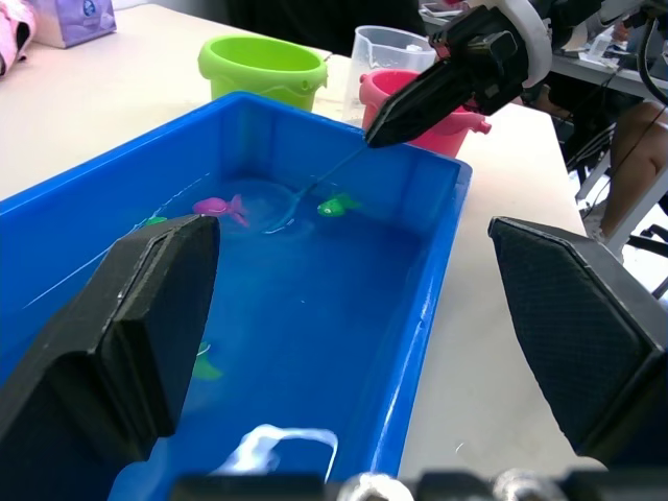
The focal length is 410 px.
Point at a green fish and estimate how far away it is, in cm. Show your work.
Pixel: (332, 208)
Edge pixels: (322, 215), (350, 199)
Size in pixels = sqrt((350 - 322)^2 + (215 - 199)^2) = 32 px
Physical size: about 2.6 cm
Distance = focal length * physical size / size in pixels = 410 * 2.6 / 32 = 33.3 cm
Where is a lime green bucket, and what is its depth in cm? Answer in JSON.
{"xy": [286, 62], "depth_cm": 41.2}
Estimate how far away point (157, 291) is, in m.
0.061
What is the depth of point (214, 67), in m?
0.332
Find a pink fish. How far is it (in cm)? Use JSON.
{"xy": [216, 208], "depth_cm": 30.8}
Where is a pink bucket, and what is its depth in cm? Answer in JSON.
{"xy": [372, 98], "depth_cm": 33.2}
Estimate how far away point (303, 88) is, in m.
0.339
